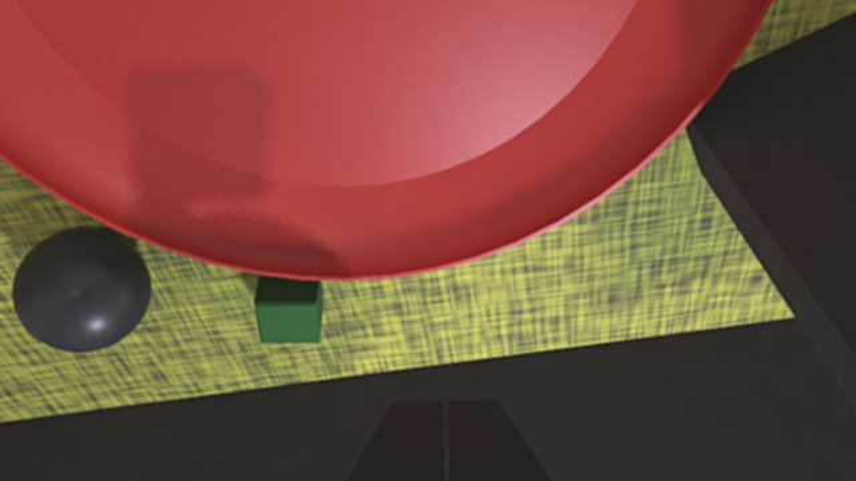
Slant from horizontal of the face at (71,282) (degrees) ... 52
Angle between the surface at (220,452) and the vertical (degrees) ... 0
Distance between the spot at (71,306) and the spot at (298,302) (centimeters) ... 7
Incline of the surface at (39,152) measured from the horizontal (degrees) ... 50
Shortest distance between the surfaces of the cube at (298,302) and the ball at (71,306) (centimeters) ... 3
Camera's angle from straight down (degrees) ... 40
